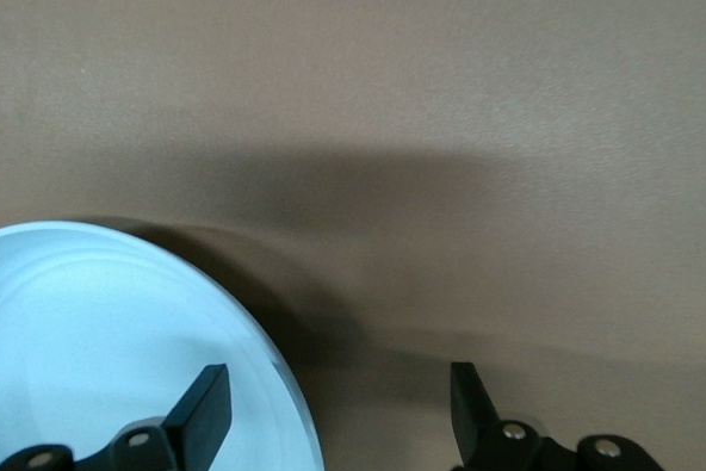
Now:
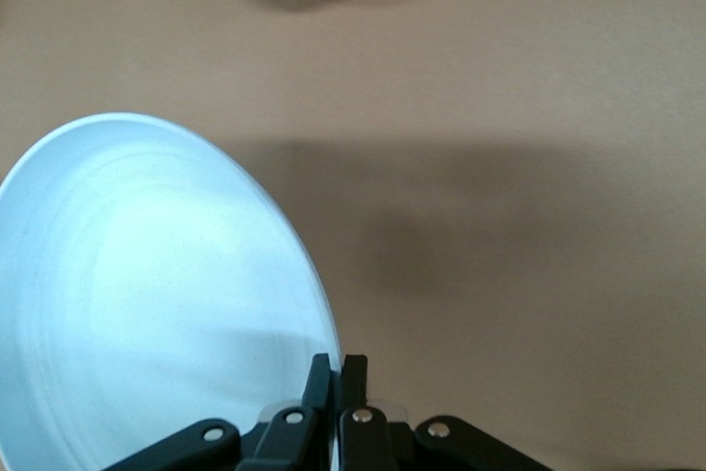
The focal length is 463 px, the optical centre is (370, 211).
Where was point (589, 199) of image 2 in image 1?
[496, 228]
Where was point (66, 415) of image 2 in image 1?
out of view
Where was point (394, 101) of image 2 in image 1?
[179, 47]
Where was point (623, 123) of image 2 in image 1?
[552, 101]
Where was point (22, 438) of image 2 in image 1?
out of view
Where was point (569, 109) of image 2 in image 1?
[467, 72]
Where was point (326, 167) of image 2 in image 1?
[64, 157]
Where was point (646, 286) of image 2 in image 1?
[582, 374]
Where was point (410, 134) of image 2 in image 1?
[206, 104]
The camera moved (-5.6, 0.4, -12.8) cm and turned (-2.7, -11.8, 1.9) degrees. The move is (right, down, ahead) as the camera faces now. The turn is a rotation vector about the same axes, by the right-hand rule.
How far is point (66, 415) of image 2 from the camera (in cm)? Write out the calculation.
In image 1: out of view, so can't triangulate
Estimated depth ~ 19.7 cm
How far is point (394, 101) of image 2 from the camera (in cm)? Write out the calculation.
In image 1: (179, 47)
Lens distortion: small
Without the rotation = (179, 47) rotated by (2.7, 11.8, -1.9) degrees = (276, 38)
Shift in x = 276 - 394 = -118 px
Pixels from centre = 276 - 370 = -94 px
Depth = (focal length * move right - pixels from centre * move ahead) / shift = (463 * (-5.6) - (-94) * (-12.8)) / (-118) = (-2592.8 - 1203.2) / (-118) = -3796 / (-118) = 32.2 cm
